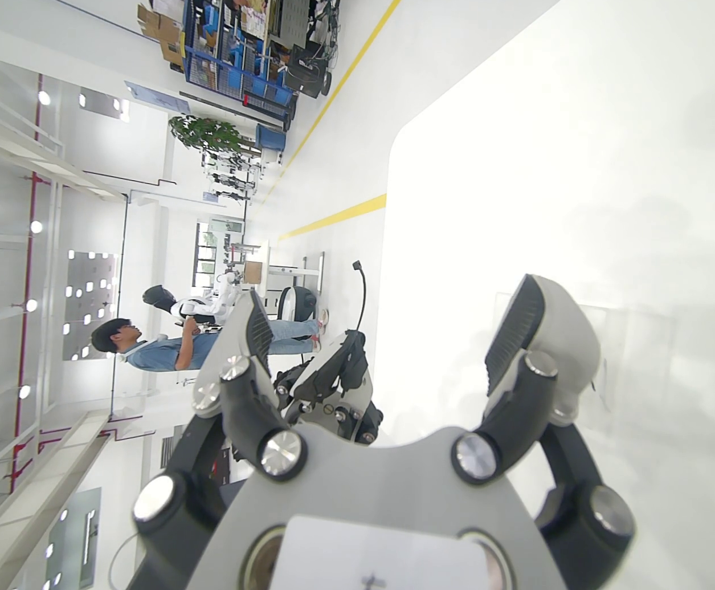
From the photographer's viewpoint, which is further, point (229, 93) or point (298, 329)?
point (229, 93)

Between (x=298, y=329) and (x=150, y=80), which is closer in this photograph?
(x=298, y=329)

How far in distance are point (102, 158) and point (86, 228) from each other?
1.382 m

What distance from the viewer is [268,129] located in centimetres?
478.3

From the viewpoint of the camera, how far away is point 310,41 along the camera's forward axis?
2.996m

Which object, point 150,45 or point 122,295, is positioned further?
point 122,295

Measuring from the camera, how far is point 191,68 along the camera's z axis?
397.6cm

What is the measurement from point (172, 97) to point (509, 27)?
5.472 metres

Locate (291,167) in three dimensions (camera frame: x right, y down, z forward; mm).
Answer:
(-1115, -2236, 4371)

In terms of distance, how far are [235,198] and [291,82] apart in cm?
339.8

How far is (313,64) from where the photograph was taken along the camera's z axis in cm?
290.9

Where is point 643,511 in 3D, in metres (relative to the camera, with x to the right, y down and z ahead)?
(0.209, 0.157, 0.177)

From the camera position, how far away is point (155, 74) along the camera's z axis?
13.408ft

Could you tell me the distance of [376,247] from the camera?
1.848m

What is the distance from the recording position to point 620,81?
0.585ft

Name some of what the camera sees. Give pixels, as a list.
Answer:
- zip tie (364,301)

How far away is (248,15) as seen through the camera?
2637 millimetres

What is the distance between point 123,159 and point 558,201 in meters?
7.289
